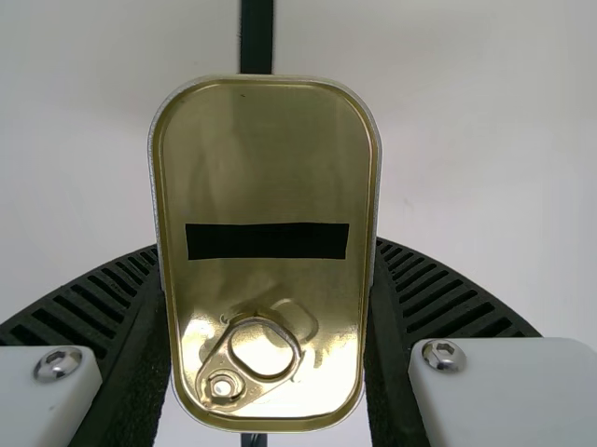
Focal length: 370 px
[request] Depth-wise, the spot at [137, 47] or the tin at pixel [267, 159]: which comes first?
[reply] The tin at pixel [267, 159]
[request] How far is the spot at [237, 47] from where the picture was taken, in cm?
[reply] Around 20.4 centimetres
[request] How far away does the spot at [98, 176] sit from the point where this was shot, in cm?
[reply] Around 21.4 centimetres
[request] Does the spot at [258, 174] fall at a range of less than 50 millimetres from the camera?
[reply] No
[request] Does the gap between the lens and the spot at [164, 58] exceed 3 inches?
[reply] Yes
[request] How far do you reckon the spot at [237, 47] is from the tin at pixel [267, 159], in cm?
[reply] Around 14.7 centimetres
